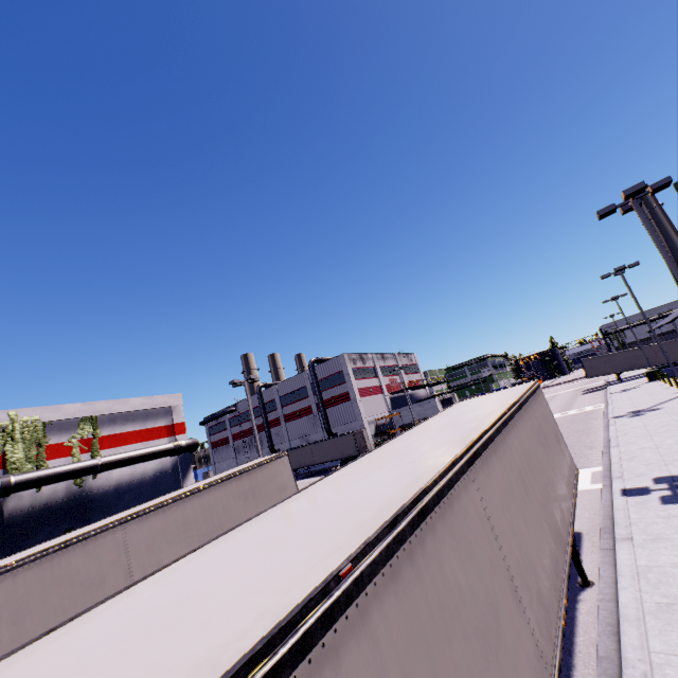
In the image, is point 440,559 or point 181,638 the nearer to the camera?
point 181,638

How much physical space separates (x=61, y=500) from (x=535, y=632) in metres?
26.8

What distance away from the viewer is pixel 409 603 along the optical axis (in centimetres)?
269

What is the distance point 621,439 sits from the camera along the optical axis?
1688 cm

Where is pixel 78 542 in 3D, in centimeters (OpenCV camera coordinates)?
(-788, 618, 1027)

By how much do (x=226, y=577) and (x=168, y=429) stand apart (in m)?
28.2

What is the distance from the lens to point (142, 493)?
24453 millimetres

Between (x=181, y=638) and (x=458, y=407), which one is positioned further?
(x=458, y=407)

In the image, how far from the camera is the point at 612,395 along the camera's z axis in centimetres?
3388

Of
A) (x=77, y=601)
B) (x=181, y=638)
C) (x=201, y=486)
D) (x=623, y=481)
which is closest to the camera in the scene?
(x=181, y=638)

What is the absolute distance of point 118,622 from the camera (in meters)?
2.73

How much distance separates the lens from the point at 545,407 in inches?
389

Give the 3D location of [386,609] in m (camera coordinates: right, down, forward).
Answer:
(0.35, 1.98, 2.48)

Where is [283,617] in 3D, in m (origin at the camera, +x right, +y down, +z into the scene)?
(-0.33, 1.63, 1.99)

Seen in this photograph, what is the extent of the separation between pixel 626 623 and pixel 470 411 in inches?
170

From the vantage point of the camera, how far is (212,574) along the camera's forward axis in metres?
3.09

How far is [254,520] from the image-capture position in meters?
4.62

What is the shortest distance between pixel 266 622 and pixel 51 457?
2707 centimetres

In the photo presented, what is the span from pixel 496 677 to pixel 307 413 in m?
53.5

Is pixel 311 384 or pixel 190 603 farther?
pixel 311 384

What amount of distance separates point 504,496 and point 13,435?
27.0m

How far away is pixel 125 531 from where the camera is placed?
11.2 m

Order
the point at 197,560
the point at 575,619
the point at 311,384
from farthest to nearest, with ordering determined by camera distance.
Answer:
the point at 311,384 → the point at 575,619 → the point at 197,560
